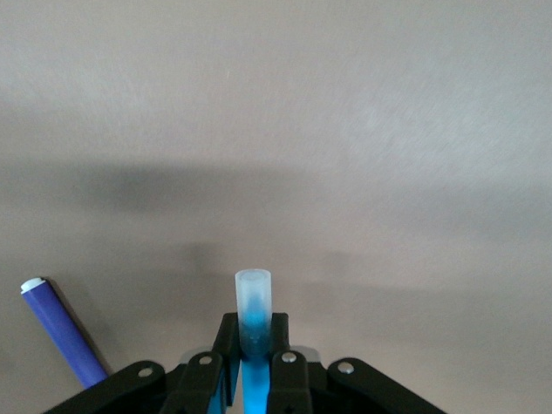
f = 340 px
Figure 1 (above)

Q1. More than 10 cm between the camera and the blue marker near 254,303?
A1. yes

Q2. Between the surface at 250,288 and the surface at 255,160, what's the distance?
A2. I get 9.9 cm.

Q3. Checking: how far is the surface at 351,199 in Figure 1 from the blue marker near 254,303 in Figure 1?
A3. I'd say 10.5 cm.

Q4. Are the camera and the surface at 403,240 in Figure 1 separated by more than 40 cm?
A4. no

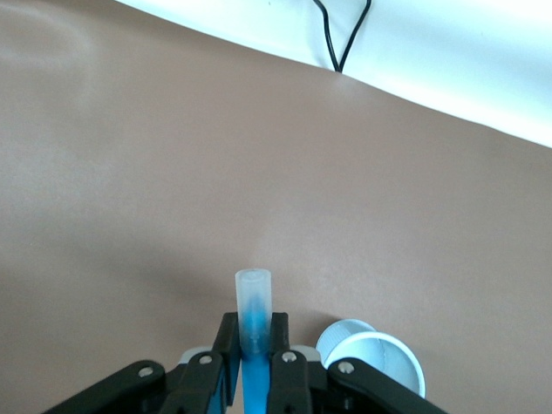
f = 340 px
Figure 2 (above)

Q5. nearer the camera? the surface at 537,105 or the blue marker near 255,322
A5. The blue marker near 255,322 is closer to the camera.

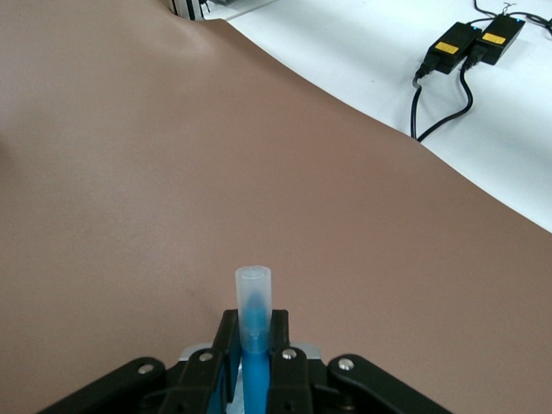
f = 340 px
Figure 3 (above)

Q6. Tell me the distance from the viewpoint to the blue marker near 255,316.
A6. 14.5 cm, roughly.

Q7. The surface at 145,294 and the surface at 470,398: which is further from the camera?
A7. The farther one is the surface at 145,294.

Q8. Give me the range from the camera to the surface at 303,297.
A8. The surface at 303,297 sits about 30.9 cm away.

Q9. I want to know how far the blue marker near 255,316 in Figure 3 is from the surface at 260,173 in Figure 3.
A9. My estimate is 26.5 cm.

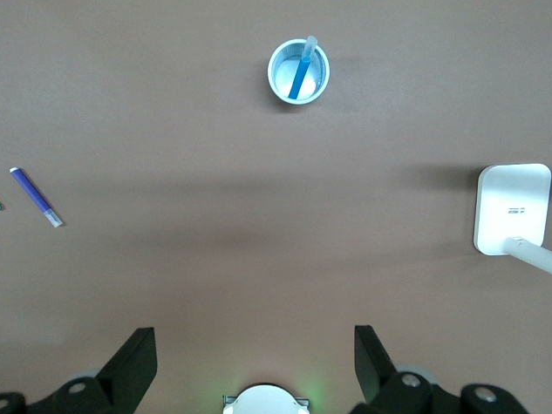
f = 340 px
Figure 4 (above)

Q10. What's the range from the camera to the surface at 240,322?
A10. Around 69.6 cm.

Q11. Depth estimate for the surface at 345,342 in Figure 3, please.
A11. Roughly 28.5 cm from the viewpoint.

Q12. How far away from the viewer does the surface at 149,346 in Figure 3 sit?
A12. Somewhere near 28.7 cm.

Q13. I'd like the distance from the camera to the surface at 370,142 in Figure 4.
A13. About 60.4 cm.

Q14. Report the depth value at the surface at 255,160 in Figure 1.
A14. The depth is 21.8 cm.

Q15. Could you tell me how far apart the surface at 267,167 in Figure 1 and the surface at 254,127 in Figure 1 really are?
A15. 2.7 cm

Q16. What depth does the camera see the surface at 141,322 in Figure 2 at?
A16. That's 38.6 cm.

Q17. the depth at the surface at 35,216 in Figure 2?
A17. The depth is 40.8 cm.

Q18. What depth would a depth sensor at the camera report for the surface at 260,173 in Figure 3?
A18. The camera is 39.6 cm from the surface at 260,173 in Figure 3.

